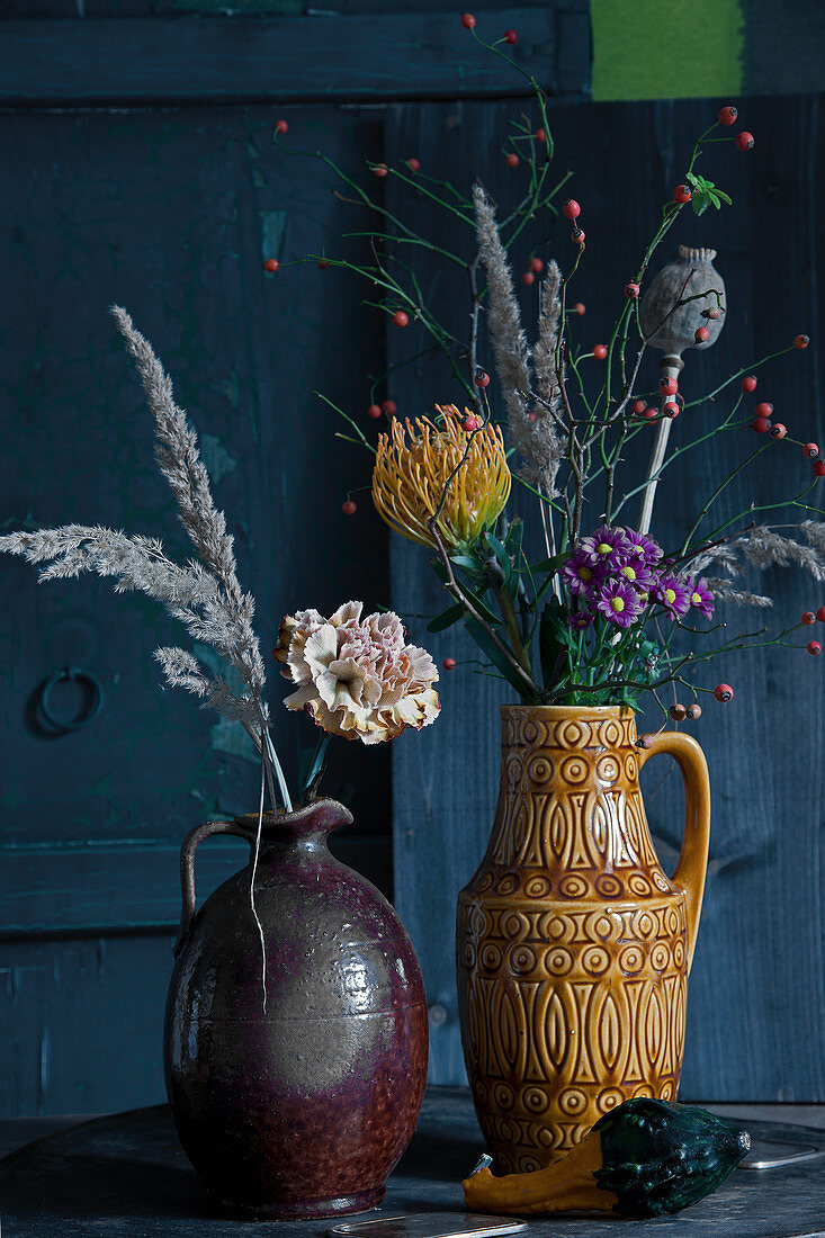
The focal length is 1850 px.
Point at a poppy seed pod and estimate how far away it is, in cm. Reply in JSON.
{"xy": [689, 313], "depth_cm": 110.4}
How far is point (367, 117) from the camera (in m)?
1.45
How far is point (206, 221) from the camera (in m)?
1.46
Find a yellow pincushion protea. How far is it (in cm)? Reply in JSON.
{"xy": [430, 473], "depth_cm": 103.1}
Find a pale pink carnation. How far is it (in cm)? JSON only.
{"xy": [357, 673], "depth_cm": 97.6}
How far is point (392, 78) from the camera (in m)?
1.44
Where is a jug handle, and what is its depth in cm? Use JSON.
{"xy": [693, 819], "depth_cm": 109.3}
